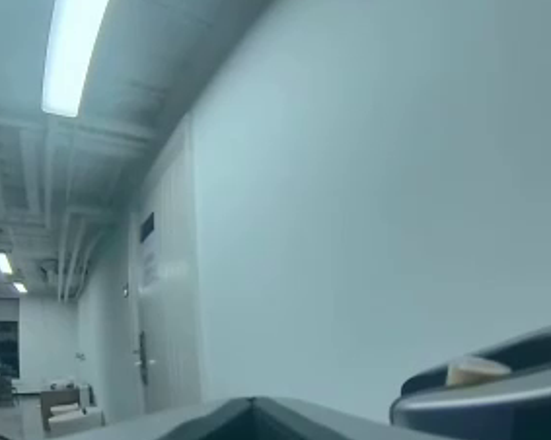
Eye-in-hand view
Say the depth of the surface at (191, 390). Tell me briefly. Looks like 882 millimeters.
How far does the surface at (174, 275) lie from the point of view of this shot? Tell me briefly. Maybe 929 millimeters.
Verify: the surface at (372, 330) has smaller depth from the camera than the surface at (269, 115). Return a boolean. true
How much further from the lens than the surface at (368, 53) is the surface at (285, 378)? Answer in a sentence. I'd say 125 millimeters.
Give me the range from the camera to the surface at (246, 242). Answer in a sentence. It's about 700 millimeters away.
